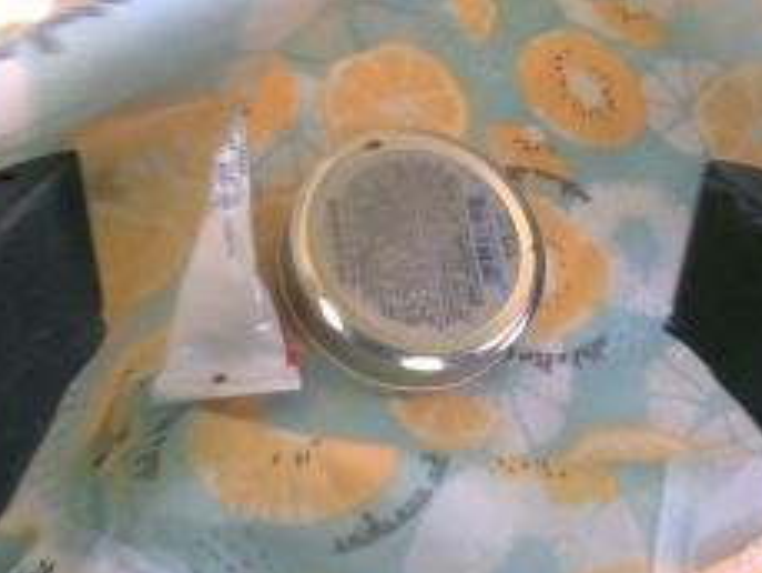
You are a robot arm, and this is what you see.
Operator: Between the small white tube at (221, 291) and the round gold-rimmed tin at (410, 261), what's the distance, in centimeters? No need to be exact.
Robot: That's roughly 5 cm.
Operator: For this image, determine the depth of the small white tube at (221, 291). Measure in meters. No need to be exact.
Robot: About 0.17 m.
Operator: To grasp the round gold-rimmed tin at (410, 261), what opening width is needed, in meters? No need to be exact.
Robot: Approximately 0.07 m.
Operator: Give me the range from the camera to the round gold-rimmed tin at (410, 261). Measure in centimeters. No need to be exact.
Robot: Looks like 18 cm.
